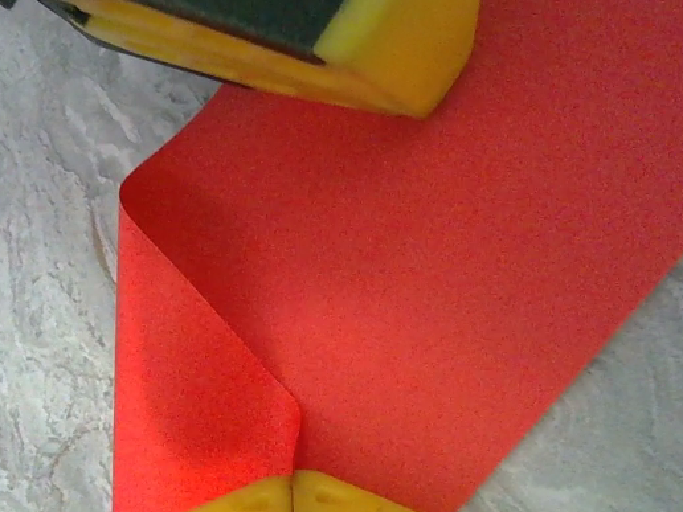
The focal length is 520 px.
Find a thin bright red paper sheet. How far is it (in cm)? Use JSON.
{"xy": [412, 278], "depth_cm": 9.4}
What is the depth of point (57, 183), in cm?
14.7
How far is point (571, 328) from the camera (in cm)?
8.2
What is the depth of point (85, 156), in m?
0.143
